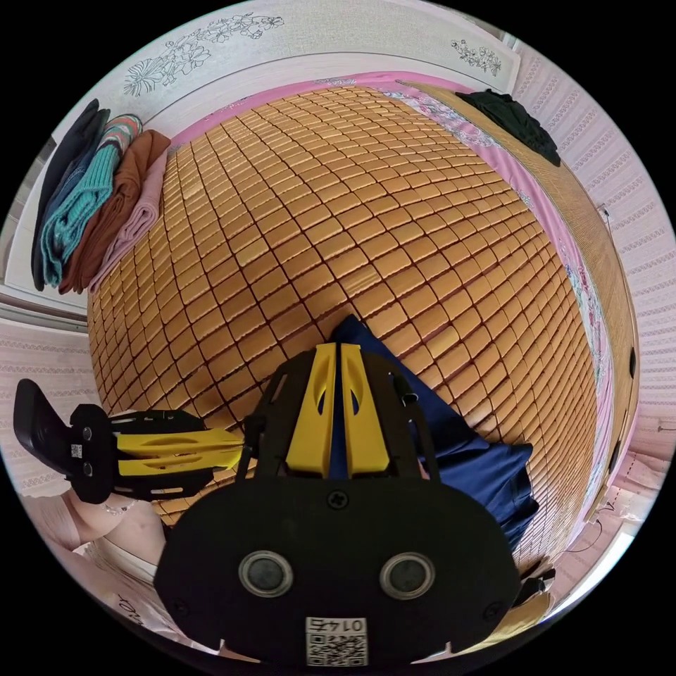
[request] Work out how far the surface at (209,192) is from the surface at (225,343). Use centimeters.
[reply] 23.7 cm
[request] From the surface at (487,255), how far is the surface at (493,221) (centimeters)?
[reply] 7.5 cm
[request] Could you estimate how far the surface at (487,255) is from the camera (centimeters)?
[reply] 19.6 cm
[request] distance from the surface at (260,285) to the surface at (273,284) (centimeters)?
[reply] 1.5 cm
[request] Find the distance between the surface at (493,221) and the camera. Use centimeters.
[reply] 20.1 cm
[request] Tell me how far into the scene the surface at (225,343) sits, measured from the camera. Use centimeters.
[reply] 18.3 cm
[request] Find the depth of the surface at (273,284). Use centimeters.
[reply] 18.9 cm
